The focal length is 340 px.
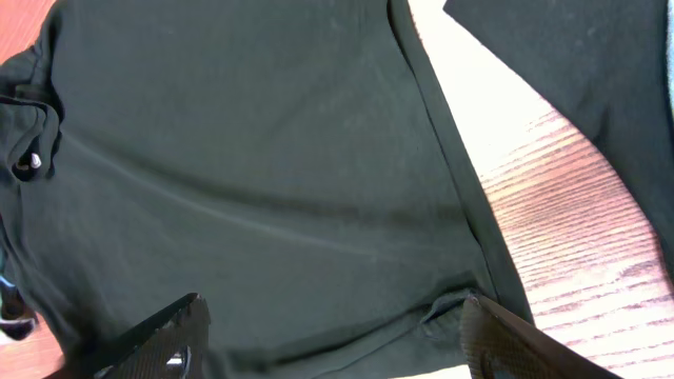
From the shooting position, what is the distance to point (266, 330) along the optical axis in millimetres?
307

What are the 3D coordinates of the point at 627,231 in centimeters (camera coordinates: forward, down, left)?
(17.9, 2.3, -15.5)

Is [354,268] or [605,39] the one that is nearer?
[605,39]

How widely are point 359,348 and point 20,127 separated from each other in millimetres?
484

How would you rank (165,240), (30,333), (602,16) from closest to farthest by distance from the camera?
(602,16)
(165,240)
(30,333)

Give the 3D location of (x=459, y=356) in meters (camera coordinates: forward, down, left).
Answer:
(0.230, 0.114, -0.085)

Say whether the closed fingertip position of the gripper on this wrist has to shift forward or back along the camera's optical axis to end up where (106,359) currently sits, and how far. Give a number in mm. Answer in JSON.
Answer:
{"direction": "back", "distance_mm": 36}

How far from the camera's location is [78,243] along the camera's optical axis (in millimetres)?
419

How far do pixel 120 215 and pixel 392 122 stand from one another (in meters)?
0.316

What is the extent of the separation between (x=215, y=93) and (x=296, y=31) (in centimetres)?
8.9

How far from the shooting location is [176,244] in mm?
338

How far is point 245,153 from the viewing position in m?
0.278

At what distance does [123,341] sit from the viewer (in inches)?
2.56

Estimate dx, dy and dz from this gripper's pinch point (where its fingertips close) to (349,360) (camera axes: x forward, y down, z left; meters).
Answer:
(0.178, 0.103, -0.012)

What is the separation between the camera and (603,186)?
0.588 ft

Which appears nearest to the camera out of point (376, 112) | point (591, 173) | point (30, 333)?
point (591, 173)

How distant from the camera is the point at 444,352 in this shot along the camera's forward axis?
0.771 feet

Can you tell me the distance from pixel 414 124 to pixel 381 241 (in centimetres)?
8.3

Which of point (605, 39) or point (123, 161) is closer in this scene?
point (605, 39)

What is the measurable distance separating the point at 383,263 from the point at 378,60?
0.453 ft

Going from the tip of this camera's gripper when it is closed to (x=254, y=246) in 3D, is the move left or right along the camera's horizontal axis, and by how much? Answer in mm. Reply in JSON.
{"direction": "left", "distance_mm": 68}

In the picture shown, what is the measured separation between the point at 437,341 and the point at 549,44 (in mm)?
194

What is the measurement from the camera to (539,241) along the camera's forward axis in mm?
198

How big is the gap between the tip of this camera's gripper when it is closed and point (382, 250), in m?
0.152

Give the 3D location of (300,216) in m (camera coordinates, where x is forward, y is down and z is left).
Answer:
(0.267, 0.022, 0.026)

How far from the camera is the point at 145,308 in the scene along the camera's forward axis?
38.3cm
